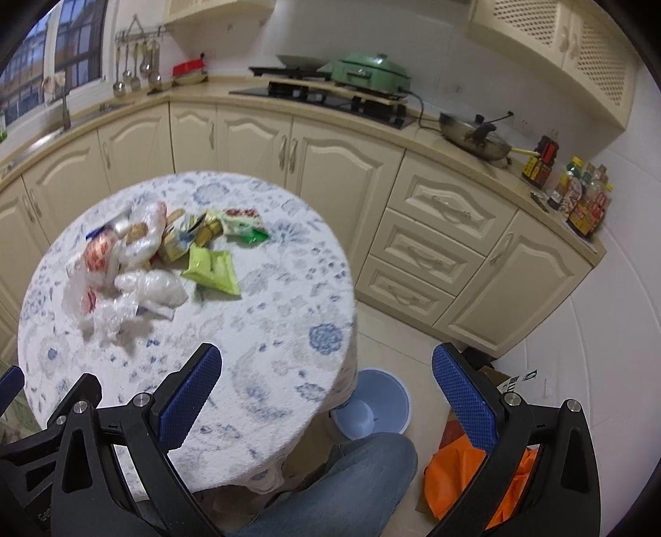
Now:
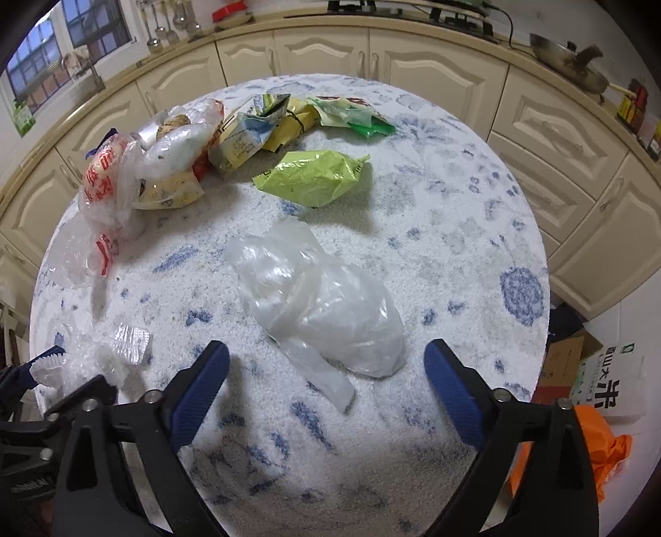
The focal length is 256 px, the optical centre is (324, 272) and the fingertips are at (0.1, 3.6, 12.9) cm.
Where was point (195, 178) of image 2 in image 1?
[149, 264]
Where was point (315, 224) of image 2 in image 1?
[211, 299]
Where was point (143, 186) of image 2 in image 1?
[120, 266]
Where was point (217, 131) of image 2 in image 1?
[163, 235]
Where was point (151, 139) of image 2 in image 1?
[124, 233]
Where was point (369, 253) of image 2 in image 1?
[236, 315]
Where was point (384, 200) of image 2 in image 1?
[250, 286]
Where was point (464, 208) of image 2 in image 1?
[297, 290]
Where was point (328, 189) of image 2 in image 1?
[216, 283]
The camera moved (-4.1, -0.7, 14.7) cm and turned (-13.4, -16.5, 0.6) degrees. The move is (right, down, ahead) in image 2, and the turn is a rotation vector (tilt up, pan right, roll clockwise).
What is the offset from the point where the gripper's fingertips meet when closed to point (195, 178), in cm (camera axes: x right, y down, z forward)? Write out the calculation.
Match in image 1: (149, 264)
Lens distortion: too large to triangulate
Depth: about 16.0 cm
Right of the camera: about -9.4 cm
Down from the camera: about -6.8 cm
From the fingertips = (right, down, depth) - fingertips = (-9.4, -6.8, 16.0) - (0.1, 3.6, 12.9) = (-9.5, -10.4, 3.1) cm
Between the fingers? no
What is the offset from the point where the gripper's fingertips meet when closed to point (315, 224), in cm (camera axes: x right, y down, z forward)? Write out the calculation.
Match in image 1: (211, 299)
Lens distortion: too large to triangulate
Depth: about 15.4 cm
Right of the camera = (x - centre x) * depth / focal length = (315 - 324) * 15.4 / 256 = -0.5 cm
Down from the camera = (y - centre y) * depth / focal length = (224 - 272) * 15.4 / 256 = -2.9 cm
From the fingertips = (right, down, depth) - fingertips = (-0.5, -2.9, 15.4) - (0.1, 3.6, 12.9) = (-0.6, -6.5, 2.5) cm
Between the fingers? no
